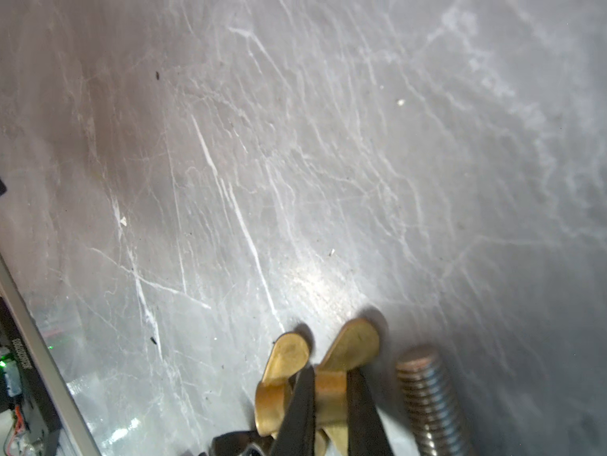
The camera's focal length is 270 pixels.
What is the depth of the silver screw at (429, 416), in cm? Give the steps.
Actual size ≈ 1.4 cm
Edges: (411, 422), (459, 408)
Size in pixels = √((459 - 411)² + (422 - 408)²) = 50 px
Distance from the camera = focal length × actual size / size in pixels = 270 × 1.4 / 50 = 7.6 cm
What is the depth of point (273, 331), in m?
0.118
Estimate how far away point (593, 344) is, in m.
0.066
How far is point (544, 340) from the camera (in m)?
0.071
